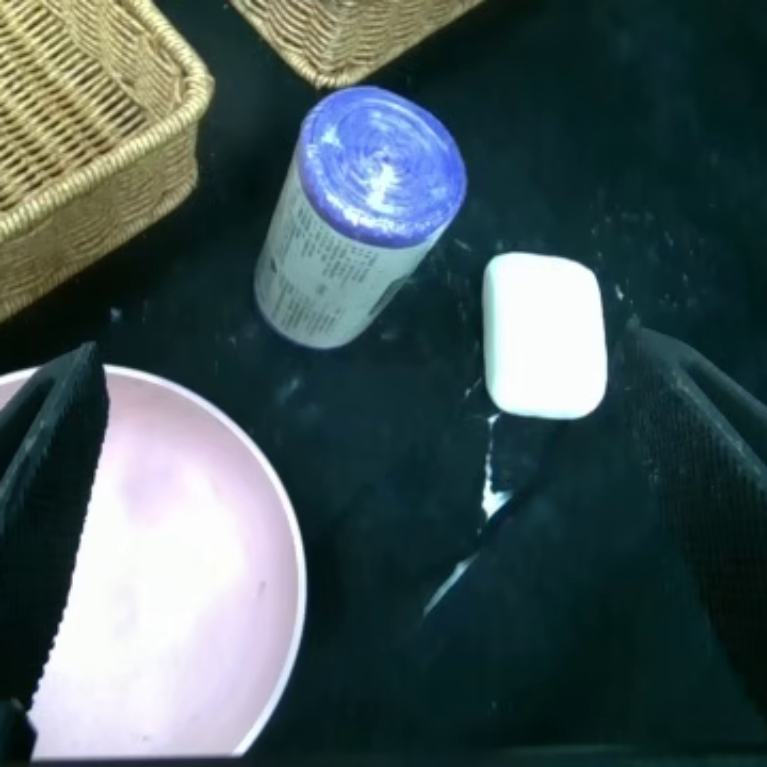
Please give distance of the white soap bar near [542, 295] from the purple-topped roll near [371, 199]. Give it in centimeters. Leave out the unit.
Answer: 15.4
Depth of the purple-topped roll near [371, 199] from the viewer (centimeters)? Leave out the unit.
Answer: 24.0
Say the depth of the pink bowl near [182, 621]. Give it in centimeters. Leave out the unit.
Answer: 28.4
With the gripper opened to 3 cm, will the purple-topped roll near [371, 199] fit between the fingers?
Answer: No.
